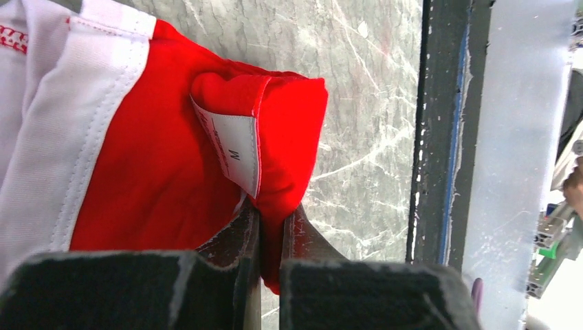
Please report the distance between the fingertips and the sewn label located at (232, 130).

6 centimetres

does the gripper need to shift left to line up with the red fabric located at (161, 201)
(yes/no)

yes

